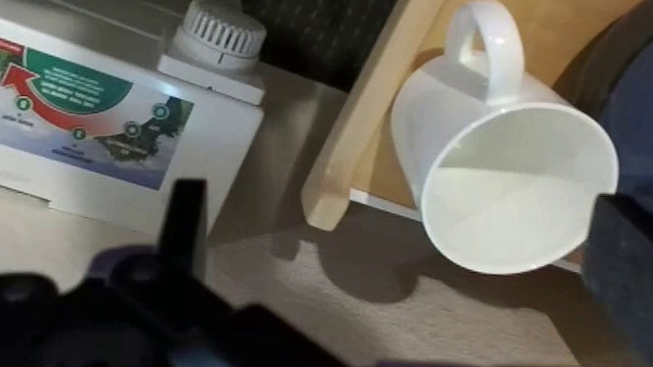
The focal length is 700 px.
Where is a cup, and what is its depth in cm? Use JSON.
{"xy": [509, 158], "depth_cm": 37.8}
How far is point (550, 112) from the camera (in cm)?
32.9
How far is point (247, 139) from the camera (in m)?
0.523
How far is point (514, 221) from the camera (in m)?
0.379
